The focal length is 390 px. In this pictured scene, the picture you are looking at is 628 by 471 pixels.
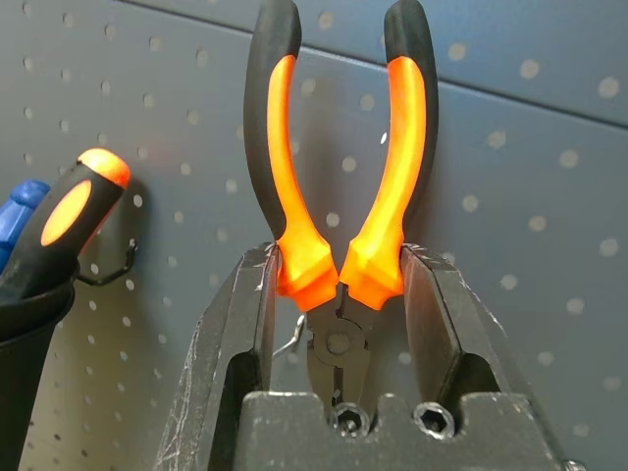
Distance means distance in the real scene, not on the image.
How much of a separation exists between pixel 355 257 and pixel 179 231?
11.4 centimetres

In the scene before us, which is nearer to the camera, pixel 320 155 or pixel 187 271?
pixel 320 155

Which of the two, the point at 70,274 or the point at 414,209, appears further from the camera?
the point at 70,274

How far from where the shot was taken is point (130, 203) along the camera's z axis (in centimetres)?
20.4

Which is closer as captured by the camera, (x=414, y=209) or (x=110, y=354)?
(x=414, y=209)

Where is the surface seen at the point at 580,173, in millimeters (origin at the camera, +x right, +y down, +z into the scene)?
(97, -21, 137)

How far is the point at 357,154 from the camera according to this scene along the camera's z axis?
161mm

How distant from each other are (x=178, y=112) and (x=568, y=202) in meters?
0.167

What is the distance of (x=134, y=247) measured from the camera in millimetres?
211

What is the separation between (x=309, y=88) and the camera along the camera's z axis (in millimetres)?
160

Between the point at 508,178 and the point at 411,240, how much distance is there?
0.043m

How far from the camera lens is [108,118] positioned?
0.637 feet

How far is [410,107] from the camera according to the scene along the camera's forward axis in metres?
0.109

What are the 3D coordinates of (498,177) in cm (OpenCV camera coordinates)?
(7.2, -2.1, 14.5)

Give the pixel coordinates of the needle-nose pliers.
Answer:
(404, 177)

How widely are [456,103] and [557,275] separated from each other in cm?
7.6

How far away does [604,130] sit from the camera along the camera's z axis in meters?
0.131

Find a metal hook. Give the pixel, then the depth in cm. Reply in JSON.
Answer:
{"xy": [291, 341], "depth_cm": 19.2}

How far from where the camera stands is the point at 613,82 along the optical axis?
127mm
